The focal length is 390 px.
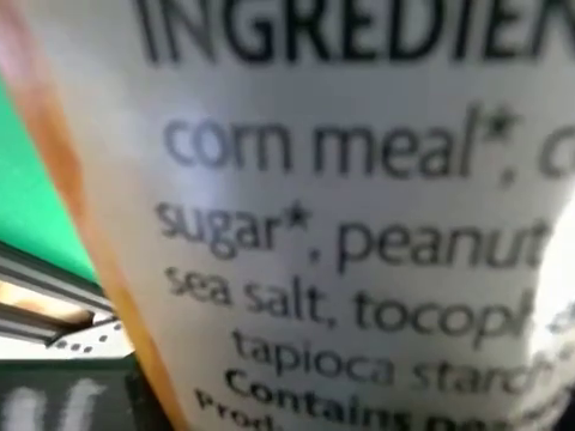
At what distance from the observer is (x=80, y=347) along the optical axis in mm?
423

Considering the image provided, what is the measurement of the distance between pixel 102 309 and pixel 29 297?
0.235ft

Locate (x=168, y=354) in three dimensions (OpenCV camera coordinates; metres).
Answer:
(-0.014, 0.017, 0.047)

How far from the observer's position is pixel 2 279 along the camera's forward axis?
1.036ft

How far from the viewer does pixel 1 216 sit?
0.31m

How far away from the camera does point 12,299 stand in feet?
1.14

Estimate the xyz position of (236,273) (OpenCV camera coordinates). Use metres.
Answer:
(-0.005, 0.006, 0.039)

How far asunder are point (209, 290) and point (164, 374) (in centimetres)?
2.0

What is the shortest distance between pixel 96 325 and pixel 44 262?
0.10 m

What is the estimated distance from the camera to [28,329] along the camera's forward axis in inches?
14.41

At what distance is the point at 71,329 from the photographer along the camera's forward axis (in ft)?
1.34

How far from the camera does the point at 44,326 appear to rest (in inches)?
15.12

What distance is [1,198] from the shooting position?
0.30m

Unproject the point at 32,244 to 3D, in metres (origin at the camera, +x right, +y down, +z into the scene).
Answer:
(-0.220, 0.025, 0.343)

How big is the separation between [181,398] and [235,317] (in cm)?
2.0

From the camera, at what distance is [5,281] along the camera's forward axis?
1.048 ft
